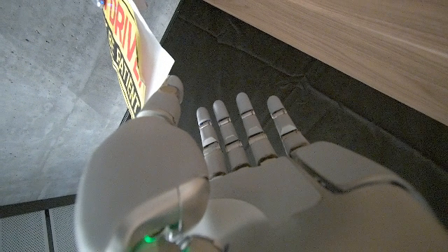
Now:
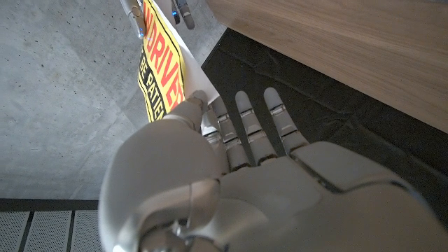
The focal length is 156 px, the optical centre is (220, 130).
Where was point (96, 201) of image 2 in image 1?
[72, 196]
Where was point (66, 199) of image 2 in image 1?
[34, 200]
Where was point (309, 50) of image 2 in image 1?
[264, 16]
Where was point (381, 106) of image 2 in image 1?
[324, 66]
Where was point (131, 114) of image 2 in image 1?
[90, 99]
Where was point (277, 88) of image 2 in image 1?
[240, 58]
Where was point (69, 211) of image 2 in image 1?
[42, 211]
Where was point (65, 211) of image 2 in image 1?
[36, 212]
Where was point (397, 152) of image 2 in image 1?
[334, 104]
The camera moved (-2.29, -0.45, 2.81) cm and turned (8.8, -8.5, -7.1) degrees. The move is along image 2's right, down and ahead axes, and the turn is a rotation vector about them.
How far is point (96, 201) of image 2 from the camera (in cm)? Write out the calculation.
In image 1: (72, 196)
Lens distortion: small, but non-square pixels can throw off triangulation
Depth: about 123.3 cm
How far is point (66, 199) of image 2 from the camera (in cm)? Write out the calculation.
In image 1: (34, 200)
Lens distortion: small, but non-square pixels can throw off triangulation
Depth: about 110.4 cm
